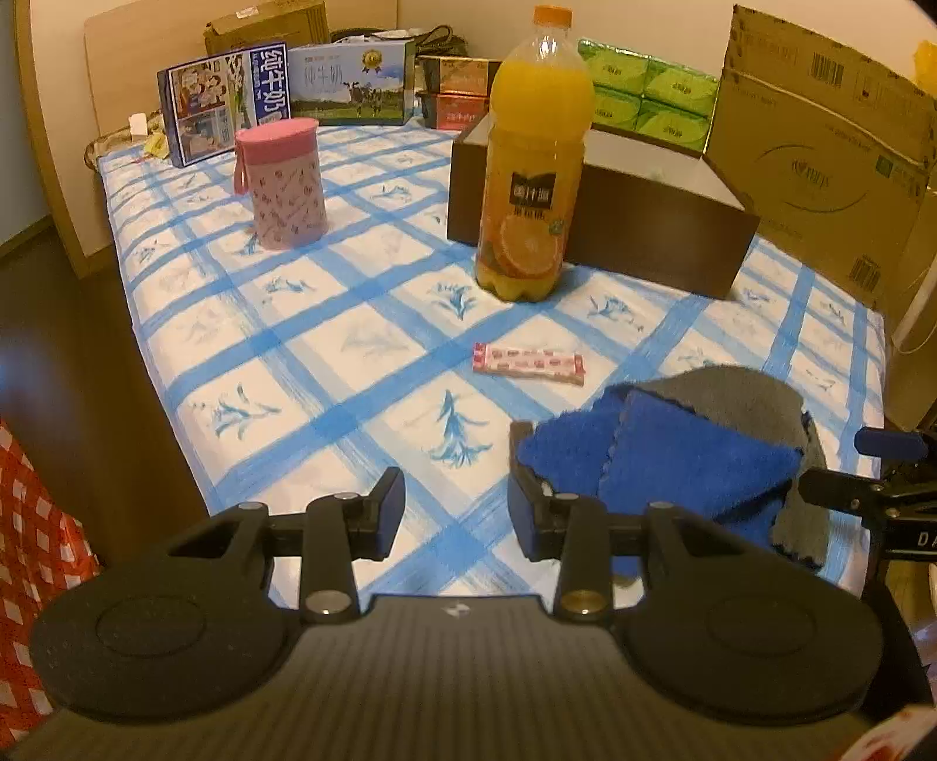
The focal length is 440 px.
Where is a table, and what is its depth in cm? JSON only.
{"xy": [328, 350], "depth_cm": 34.4}
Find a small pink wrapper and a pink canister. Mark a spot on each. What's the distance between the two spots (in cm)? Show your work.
Small pink wrapper: at (527, 363), depth ≈ 34.3 cm
Pink canister: at (287, 181), depth ≈ 40.7 cm
Gap in the image plane ≈ 30.4 cm
Depth gap = 40.7 - 34.3 = 6.4 cm
Distance = √(gap in the image plane² + depth gap²) = √(30.4² + 6.4²) = 31.1 cm
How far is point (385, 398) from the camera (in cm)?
31.4
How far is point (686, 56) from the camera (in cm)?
88.5
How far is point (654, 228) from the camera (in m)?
0.410
